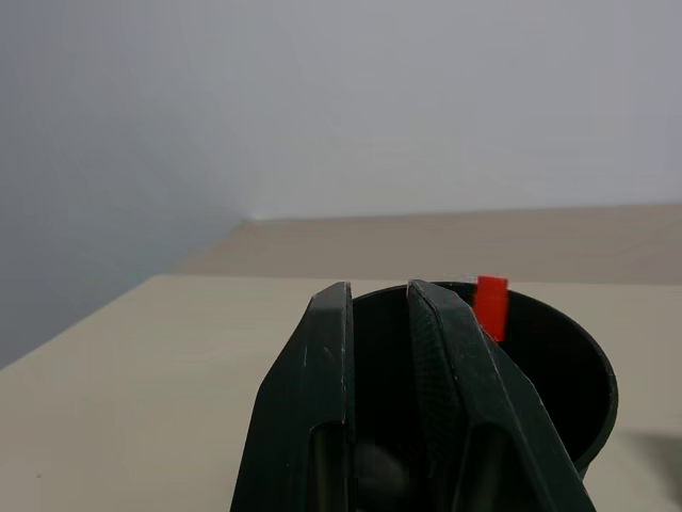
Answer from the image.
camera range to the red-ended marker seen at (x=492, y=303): 0.139 m.
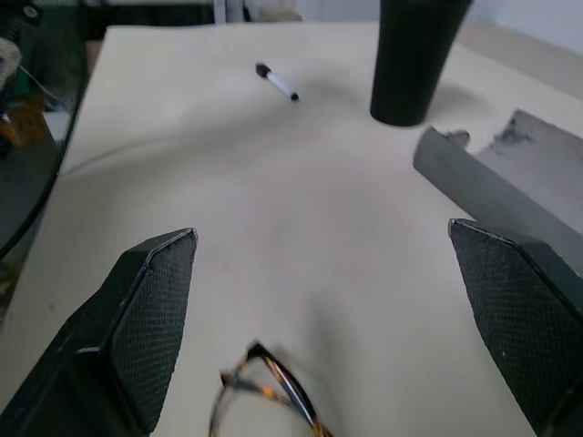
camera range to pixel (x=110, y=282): 0.066 m.
